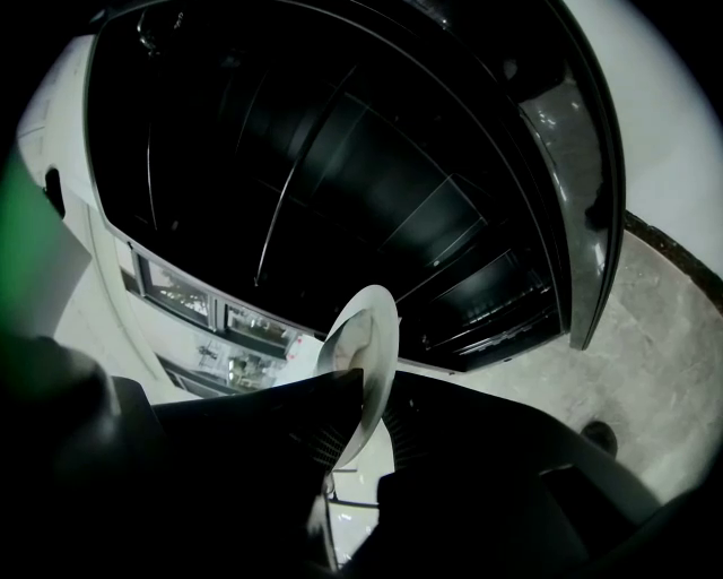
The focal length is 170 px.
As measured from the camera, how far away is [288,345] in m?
1.310

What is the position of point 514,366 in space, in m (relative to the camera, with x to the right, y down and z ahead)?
(0.430, 0.229, 0.388)

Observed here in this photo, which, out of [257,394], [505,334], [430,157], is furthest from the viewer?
[505,334]

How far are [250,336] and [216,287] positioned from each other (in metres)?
1.362

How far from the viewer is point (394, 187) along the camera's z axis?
0.361 metres

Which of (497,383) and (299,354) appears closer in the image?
(497,383)

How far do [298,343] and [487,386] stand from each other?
3.633 feet

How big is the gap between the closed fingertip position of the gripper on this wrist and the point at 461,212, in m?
0.457

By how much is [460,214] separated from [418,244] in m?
0.141

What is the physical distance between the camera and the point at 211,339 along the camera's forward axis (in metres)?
1.103

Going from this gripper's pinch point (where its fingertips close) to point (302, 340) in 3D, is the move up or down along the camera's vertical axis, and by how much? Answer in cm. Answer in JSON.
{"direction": "down", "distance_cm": 29.8}

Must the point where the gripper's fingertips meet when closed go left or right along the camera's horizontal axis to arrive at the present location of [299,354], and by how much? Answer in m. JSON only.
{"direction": "left", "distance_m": 0.459}

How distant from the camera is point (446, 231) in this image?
0.437 m

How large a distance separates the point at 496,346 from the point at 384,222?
1.580 ft

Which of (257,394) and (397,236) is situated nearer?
(257,394)

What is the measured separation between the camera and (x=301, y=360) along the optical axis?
103.6 cm

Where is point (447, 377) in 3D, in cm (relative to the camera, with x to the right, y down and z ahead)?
(28.7, 31.9, 55.0)

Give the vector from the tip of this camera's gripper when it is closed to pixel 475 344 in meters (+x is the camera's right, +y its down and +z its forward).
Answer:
(0.309, 0.103, 0.323)

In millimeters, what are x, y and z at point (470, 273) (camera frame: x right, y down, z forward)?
(256, -41, 394)

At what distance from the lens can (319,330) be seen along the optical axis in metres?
0.279

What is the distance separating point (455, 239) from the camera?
0.450 metres

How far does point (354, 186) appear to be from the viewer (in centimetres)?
35.2

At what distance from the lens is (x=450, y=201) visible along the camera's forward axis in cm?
37.8

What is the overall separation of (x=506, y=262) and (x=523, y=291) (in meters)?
0.139

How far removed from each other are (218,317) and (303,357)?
725mm

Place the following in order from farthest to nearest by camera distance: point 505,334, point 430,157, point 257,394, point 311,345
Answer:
point 311,345, point 505,334, point 430,157, point 257,394

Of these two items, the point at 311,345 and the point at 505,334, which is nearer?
the point at 505,334
